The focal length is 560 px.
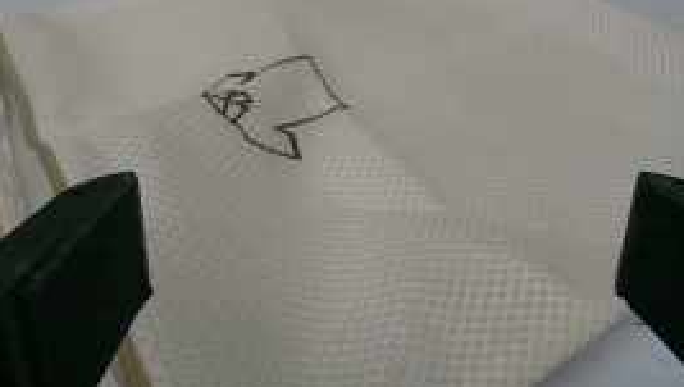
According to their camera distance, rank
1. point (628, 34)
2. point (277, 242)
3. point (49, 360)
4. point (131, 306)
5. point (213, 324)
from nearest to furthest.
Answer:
point (49, 360) → point (131, 306) → point (213, 324) → point (277, 242) → point (628, 34)

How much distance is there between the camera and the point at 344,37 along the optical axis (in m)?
0.278

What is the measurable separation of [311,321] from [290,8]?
18.7 cm

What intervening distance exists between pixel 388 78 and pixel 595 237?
0.115m

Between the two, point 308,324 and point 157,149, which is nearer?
point 308,324

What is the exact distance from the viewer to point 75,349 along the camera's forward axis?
7.2 centimetres

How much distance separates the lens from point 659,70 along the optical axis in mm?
265

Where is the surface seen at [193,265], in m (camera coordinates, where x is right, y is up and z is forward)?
(-0.045, -0.022, 0.169)

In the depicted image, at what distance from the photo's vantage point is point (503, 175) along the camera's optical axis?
21.7 centimetres

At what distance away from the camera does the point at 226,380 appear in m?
0.145

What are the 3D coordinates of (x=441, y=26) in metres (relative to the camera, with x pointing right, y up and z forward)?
(0.052, 0.088, 0.291)

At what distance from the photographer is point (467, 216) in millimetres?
198

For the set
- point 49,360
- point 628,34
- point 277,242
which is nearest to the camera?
point 49,360

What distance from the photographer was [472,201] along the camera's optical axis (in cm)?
20.6

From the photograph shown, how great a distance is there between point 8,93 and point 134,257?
0.186 m

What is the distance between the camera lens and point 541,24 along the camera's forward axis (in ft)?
0.972

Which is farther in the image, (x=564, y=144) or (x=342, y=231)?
(x=564, y=144)

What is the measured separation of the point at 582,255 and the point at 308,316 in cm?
9.4

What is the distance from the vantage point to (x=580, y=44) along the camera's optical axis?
0.282 metres

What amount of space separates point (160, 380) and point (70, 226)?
0.260 feet

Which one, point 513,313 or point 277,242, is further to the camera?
point 277,242

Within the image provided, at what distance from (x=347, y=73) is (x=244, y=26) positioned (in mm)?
61

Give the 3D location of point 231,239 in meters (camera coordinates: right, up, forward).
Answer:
(-0.036, -0.015, 0.181)
